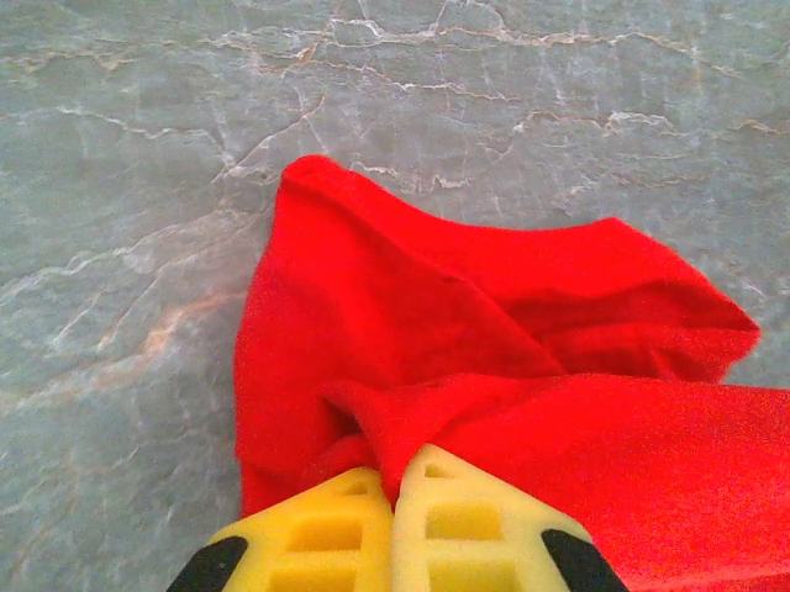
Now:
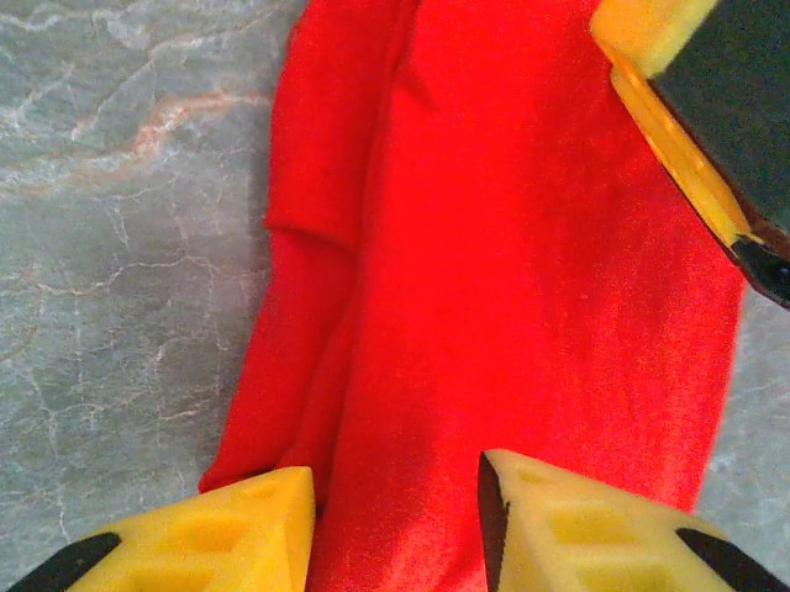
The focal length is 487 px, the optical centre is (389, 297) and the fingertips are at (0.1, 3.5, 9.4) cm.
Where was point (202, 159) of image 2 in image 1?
[199, 350]
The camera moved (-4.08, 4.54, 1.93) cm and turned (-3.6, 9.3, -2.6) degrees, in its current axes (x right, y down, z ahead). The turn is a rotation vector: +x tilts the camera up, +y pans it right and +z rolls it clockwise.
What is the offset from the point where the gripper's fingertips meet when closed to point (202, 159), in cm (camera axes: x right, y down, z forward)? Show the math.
Same point in image 1: (199, 350)
Lens distortion: small
With the camera's turn undone = (199, 350) rotated by (3.6, -9.3, 2.6) degrees = (100, 311)
Parallax in y = 311 − 159 = 152 px
Pixels from centre = 311 − 297 = 14 px
Depth = (focal length × move down − pixels from centre × move ahead) ÷ parallax = (487 × 4.54 − 14 × 1.93) ÷ 152 = (2210.98 − 27.02) ÷ 152 = 2183.96 ÷ 152 = 14.4 cm
Right of the camera = (x − centre x) × depth ÷ focal length = (202 − 389) × 14.4 ÷ 487 = -5.5 cm
Down from the camera = (y − centre y) × depth ÷ focal length = (159 − 297) × 14.4 ÷ 487 = -4.1 cm
Offset = (right, down, depth) − fingertips = (-5.5, -4.1, 14.4) − (0.1, 3.5, 9.4) = (-5.6, -7.6, 5.0) cm
Between the fingers? no
